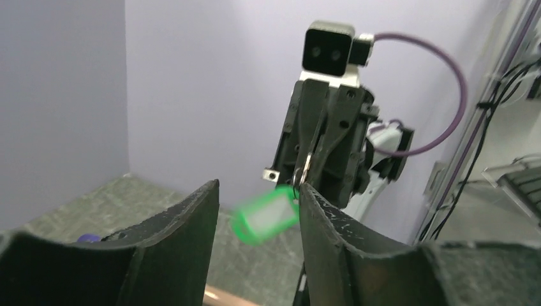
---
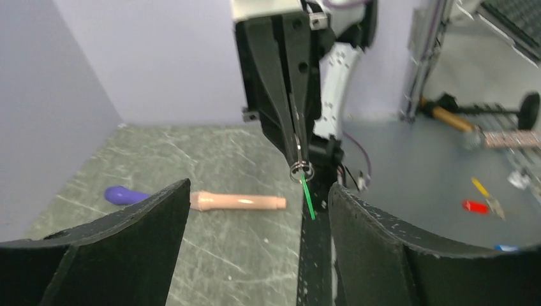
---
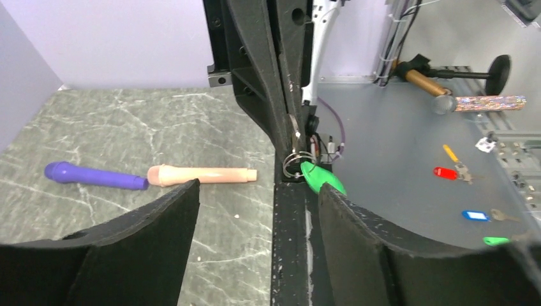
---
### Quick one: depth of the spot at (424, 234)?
Around 51.4 cm.

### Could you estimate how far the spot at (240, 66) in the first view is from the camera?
Around 79.0 cm.

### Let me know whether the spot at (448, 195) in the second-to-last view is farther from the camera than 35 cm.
Yes.

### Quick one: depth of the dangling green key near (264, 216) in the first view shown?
Around 15.6 cm.

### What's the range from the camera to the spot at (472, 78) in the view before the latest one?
Around 89.8 cm.

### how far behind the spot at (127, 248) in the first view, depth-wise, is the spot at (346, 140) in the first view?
Around 16.0 cm.

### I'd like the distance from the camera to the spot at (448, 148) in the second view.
Around 73.4 cm.

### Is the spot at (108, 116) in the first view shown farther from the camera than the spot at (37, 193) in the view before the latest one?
Yes.

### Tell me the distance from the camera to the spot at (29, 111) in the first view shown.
Around 64.5 cm.

